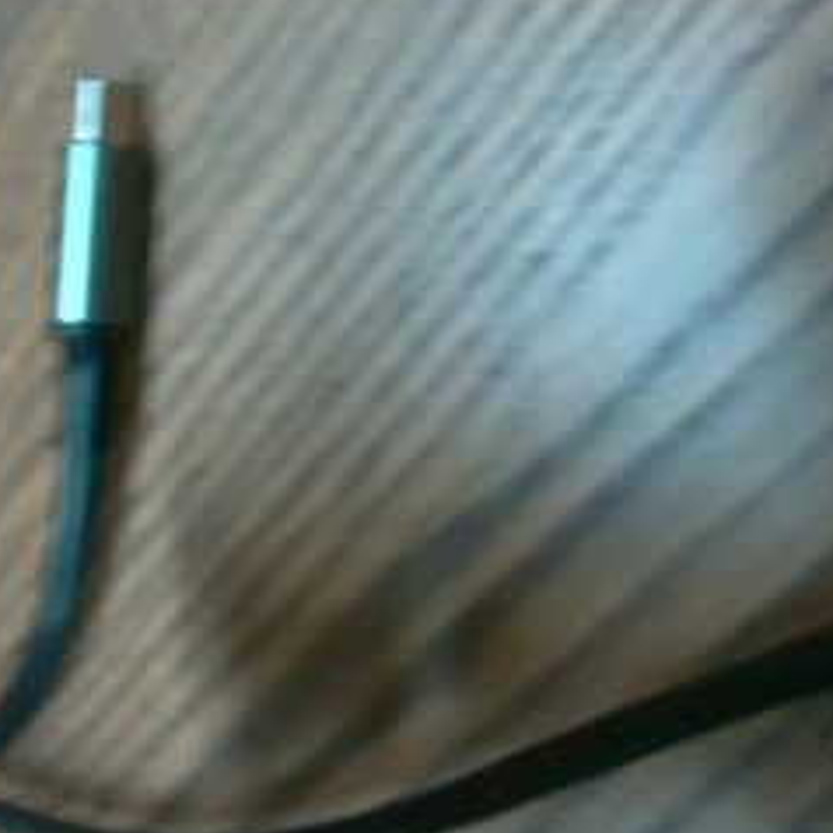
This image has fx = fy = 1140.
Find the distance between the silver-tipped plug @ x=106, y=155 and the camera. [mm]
It's 131 mm away.
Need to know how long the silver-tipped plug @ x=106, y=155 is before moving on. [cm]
About 3.0 cm, I think.
